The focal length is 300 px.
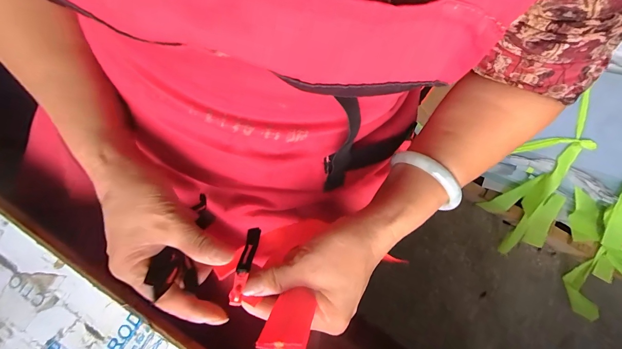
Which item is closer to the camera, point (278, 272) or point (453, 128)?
point (278, 272)

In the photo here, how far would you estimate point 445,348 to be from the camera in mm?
942

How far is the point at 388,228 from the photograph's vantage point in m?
0.234

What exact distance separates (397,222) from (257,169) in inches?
5.12

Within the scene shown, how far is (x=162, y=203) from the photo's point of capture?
9.18 inches

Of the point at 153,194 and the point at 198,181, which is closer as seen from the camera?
the point at 153,194

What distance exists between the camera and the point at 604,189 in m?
0.810

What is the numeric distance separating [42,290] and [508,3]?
1.406ft

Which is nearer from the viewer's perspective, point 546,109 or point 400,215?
point 400,215

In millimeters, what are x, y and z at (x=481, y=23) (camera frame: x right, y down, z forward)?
(84, -74, 149)

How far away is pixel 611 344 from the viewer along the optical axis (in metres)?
0.953

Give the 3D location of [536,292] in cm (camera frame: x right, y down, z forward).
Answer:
(76.4, 40.1, 102.3)

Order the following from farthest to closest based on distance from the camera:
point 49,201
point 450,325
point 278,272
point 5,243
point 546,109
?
1. point 450,325
2. point 49,201
3. point 5,243
4. point 546,109
5. point 278,272

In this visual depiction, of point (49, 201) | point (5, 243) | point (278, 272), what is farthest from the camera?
point (49, 201)

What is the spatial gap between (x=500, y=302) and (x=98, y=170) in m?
1.182

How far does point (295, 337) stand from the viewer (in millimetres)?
194

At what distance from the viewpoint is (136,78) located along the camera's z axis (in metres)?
0.242

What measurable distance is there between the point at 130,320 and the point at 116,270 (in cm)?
9.1

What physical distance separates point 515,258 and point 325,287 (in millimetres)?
1081

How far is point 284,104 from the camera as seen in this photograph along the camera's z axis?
0.764 feet

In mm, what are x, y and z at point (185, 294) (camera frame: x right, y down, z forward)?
(-95, 91, 229)

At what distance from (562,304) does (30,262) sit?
1.364m

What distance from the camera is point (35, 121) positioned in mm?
373
